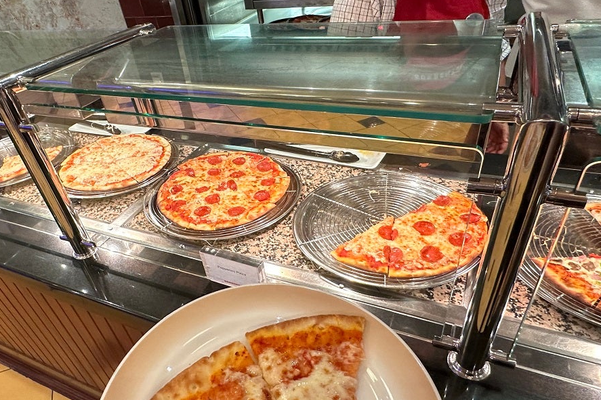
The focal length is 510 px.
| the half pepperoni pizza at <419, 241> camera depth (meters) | 1.11 |
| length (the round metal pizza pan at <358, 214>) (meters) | 0.45 |
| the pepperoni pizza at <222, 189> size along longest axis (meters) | 0.36 |
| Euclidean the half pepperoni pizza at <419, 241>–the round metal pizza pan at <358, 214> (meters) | 0.15 |
